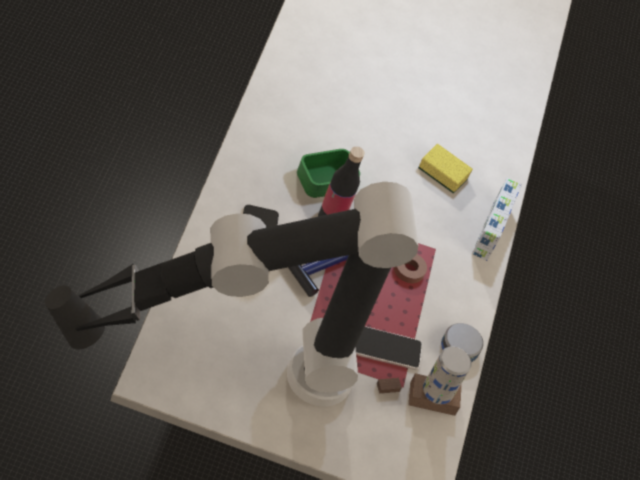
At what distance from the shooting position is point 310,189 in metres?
3.244

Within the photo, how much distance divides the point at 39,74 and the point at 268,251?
1786 mm

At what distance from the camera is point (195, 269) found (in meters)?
2.647

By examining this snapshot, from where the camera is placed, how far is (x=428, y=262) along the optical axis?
3.230 m

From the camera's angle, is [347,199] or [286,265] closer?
[286,265]

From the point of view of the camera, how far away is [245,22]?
4489mm

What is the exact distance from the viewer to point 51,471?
346.3 centimetres

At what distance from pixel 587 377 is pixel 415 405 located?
1.137 meters

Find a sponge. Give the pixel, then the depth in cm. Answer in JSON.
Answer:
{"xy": [445, 168], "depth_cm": 335.6}

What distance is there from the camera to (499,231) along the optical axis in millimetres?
3216

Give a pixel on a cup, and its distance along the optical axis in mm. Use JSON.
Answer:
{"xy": [73, 317], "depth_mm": 2701}

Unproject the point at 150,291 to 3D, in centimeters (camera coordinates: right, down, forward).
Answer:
(-30.7, 9.3, 267.3)

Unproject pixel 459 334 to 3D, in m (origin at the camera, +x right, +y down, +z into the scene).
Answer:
(0.292, 0.198, 3.091)

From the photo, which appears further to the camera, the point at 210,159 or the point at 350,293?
the point at 210,159

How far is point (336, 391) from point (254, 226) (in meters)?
0.448

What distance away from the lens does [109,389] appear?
3.628 meters

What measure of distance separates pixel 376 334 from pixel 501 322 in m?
1.040

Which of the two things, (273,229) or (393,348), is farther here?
(393,348)

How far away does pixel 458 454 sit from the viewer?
9.702 ft
